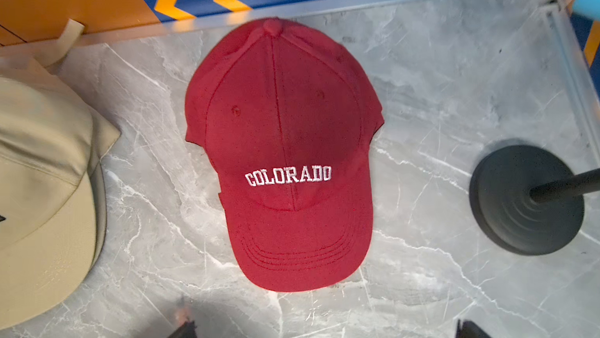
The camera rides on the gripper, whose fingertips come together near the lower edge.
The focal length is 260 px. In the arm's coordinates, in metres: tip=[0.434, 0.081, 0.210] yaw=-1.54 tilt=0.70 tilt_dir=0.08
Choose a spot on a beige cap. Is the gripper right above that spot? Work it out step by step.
Beige cap: at (20, 201)
Going straight down, the gripper lands at: (335, 284)
Offset right in the image ≈ -0.315 m
Offset up in the image ≈ 0.073 m
Image right, in the arm's axes = (cos(yaw), sin(yaw)) = (cos(-1.54), sin(-1.54)) = (0.031, -1.000)
Image up, in the arm's axes = (-sin(yaw), cos(yaw)) = (1.000, 0.031)
Move = offset right * image right + offset up * image up = -0.315 * (0.031, -1.000) + 0.073 * (1.000, 0.031) = (0.063, 0.317) m
New position = tip + move = (0.434, 0.081) + (0.063, 0.317) = (0.497, 0.398) m
Distance to move = sqrt(0.063^2 + 0.317^2) = 0.323 m
Lined up (within 0.02 m)? 0.323 >= 0.02, so no
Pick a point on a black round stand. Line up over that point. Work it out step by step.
Black round stand: at (528, 199)
Going straight down, the gripper lands at: (335, 284)
Offset right in the image ≈ 0.205 m
Offset up in the image ≈ 0.081 m
Image right, in the arm's axes = (cos(yaw), sin(yaw)) = (cos(-1.54), sin(-1.54)) = (0.031, -1.000)
Image up, in the arm's axes = (-sin(yaw), cos(yaw)) = (1.000, 0.031)
Move = offset right * image right + offset up * image up = 0.205 * (0.031, -1.000) + 0.081 * (1.000, 0.031) = (0.087, -0.202) m
New position = tip + move = (0.434, 0.081) + (0.087, -0.202) = (0.521, -0.121) m
Distance to move = sqrt(0.087^2 + (-0.202)^2) = 0.220 m
Lined up before the move (within 0.02 m)? 0.220 >= 0.02, so no
